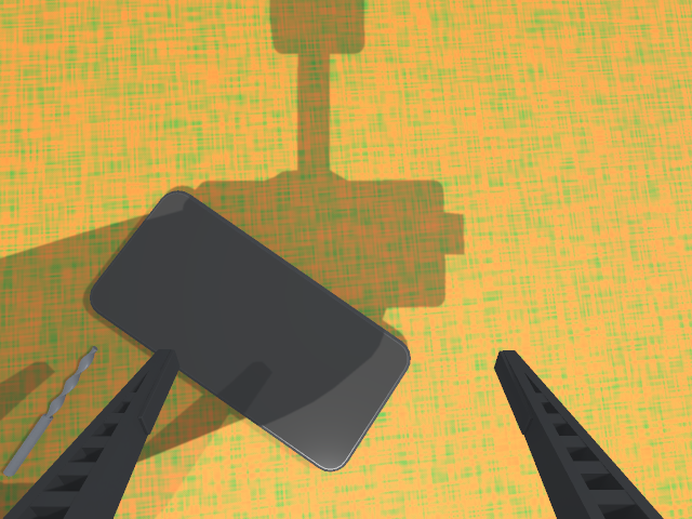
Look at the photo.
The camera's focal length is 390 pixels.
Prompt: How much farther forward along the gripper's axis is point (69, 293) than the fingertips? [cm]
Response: roughly 7.4 centimetres

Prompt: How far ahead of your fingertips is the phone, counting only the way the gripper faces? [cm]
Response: roughly 6.0 centimetres

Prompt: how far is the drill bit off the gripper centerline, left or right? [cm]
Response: left 13.3 centimetres

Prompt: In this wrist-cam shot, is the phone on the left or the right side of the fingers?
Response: left

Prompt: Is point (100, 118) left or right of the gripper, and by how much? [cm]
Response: left 12.0 centimetres

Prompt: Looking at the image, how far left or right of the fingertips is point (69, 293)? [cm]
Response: left 13.0 centimetres

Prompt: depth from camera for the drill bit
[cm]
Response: roughly 17.7 centimetres

